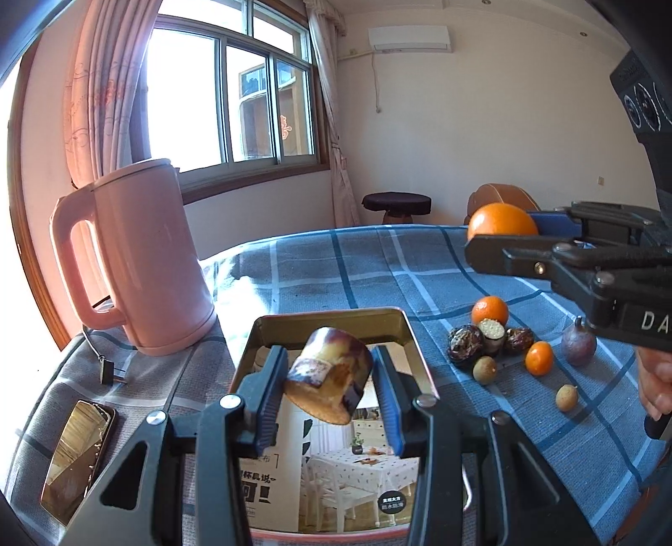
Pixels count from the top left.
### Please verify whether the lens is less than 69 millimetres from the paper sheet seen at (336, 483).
No

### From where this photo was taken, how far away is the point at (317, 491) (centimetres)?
13.6 centimetres

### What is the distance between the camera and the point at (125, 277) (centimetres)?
22.6 centimetres

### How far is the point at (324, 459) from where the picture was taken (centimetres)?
15.9 centimetres

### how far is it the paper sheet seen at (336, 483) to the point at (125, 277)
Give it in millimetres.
293 millimetres

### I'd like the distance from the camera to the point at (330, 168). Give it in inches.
89.4 inches

